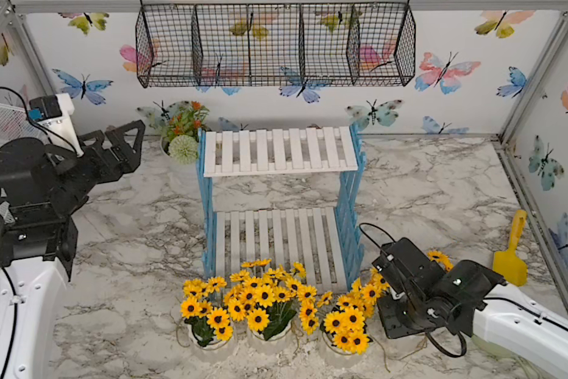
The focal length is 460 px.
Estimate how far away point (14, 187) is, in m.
0.533
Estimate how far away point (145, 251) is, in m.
1.015
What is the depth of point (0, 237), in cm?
56.6
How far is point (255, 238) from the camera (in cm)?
102.0
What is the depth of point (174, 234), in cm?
104.6
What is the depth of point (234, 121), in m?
1.244
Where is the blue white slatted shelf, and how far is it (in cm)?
(291, 198), 111.4 cm
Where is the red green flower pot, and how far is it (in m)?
(179, 143), 0.993 m
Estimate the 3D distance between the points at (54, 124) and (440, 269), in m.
0.571
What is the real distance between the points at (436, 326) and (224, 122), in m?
0.800
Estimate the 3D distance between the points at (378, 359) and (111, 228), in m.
0.640
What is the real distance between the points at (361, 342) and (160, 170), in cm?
65.2
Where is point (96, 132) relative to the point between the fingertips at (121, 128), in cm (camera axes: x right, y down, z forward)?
-4.5, 0.4, 1.3
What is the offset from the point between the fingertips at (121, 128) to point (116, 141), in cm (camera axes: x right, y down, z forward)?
2.2, 2.9, -9.1
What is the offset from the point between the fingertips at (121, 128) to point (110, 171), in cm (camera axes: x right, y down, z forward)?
1.0, 7.0, -8.3
